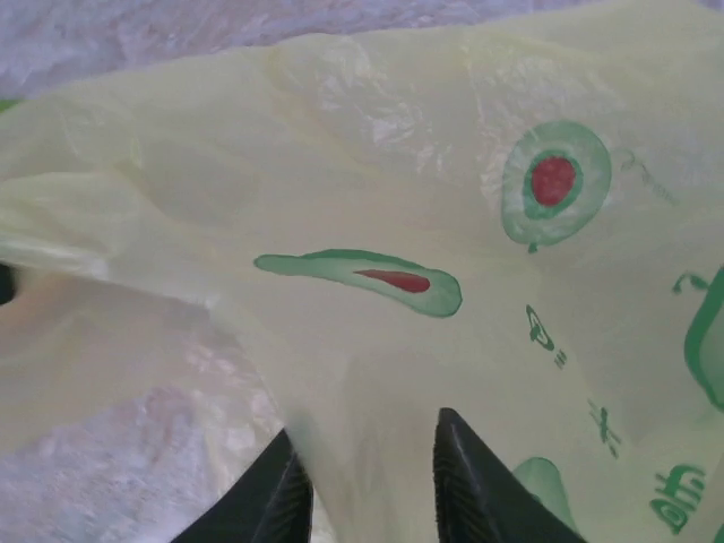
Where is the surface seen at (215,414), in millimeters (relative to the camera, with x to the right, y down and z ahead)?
(-86, 82, 252)

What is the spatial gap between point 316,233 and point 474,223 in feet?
0.321

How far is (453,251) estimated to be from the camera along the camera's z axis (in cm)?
27.0

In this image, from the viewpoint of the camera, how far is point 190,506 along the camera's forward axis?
0.767 ft

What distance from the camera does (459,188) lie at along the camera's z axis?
0.275m

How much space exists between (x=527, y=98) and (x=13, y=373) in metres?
0.368

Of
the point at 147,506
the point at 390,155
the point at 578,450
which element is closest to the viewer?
the point at 578,450

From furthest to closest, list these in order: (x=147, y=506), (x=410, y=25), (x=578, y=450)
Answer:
(x=410, y=25) > (x=147, y=506) > (x=578, y=450)

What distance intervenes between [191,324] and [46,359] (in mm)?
96

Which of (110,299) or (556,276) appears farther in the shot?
(110,299)

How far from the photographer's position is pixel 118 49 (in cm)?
40.2

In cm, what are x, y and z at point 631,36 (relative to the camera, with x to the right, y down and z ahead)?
(18.2, -16.1, 29.9)

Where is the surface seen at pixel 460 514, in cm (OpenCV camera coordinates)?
(1.6, 4.1, 7.4)

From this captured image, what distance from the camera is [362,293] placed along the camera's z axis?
26.1cm

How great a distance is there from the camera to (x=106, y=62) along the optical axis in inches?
15.62

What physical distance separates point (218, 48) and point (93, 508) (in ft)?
1.146

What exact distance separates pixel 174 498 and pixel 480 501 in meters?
0.228

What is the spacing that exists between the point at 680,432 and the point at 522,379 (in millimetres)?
75

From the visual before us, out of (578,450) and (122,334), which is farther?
(122,334)

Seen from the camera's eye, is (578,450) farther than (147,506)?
No

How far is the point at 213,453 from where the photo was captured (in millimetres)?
242

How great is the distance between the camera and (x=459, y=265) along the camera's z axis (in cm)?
26.5

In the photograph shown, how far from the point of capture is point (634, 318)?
0.235 meters
